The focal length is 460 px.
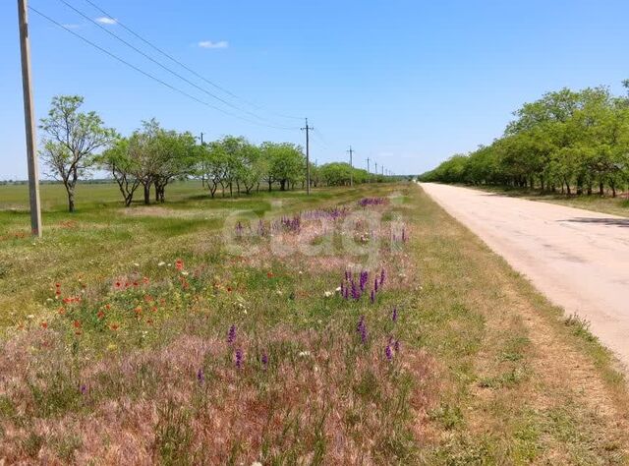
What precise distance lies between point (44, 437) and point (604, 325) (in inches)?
315

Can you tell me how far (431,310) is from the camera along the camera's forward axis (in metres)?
8.12

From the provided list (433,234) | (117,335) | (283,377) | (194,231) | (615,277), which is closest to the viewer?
(283,377)

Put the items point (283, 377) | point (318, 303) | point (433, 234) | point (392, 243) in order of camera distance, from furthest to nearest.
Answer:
point (433, 234) → point (392, 243) → point (318, 303) → point (283, 377)

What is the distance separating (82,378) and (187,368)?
1075 millimetres

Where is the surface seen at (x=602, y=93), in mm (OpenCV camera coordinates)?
(39423, -19006, 63406)

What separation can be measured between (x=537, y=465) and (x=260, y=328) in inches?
151

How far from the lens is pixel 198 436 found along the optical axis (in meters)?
3.88

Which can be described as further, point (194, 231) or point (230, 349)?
point (194, 231)

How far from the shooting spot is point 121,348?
20.0ft

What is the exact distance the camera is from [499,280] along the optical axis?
35.8 ft

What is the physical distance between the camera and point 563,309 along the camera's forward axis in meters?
8.58

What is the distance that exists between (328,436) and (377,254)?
9441 millimetres

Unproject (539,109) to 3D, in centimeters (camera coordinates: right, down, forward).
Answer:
(3570, -1961, 7375)

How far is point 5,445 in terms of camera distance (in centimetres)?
370

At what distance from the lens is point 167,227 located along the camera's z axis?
27.2 meters

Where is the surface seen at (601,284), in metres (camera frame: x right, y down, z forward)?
(6.58, 1.18, 10.62)

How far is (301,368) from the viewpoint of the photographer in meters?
5.25

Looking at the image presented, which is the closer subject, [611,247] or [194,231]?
[611,247]

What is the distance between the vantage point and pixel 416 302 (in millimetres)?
8555

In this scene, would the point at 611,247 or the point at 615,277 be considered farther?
the point at 611,247

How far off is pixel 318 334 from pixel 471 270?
696 cm

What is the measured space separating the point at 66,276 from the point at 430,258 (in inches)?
392
